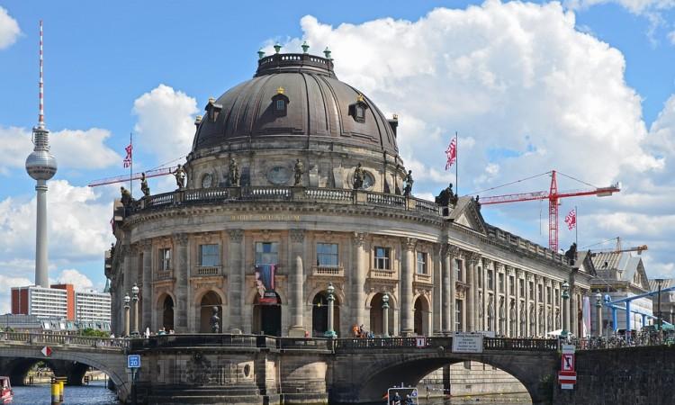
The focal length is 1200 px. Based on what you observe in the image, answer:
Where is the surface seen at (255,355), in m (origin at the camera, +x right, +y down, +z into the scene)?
(-5.40, 10.01, 78.50)

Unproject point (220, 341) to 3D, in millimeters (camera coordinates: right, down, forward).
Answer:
(-7606, 9005, 77500)

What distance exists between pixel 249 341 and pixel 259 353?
1.02 meters

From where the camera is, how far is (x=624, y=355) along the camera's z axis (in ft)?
202

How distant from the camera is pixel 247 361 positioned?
255 ft

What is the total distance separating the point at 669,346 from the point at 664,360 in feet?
2.79

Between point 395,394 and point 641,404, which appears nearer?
point 641,404

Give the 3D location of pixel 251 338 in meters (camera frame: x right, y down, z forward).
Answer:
(-5.66, 8.97, 78.75)

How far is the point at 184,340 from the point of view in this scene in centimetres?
7762

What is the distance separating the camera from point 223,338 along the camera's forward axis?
77500 mm

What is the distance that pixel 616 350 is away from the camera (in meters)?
63.0

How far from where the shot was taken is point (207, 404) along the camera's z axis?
7588 centimetres

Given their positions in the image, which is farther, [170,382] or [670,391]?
[170,382]

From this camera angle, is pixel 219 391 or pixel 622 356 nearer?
pixel 622 356

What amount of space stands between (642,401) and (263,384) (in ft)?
93.3

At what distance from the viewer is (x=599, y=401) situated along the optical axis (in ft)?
215

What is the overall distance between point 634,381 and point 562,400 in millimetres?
13569

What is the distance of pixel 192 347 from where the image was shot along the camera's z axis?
252 feet

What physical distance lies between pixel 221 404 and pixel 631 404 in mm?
27493

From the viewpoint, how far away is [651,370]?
5728cm

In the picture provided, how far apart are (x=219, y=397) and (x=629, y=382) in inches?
1082
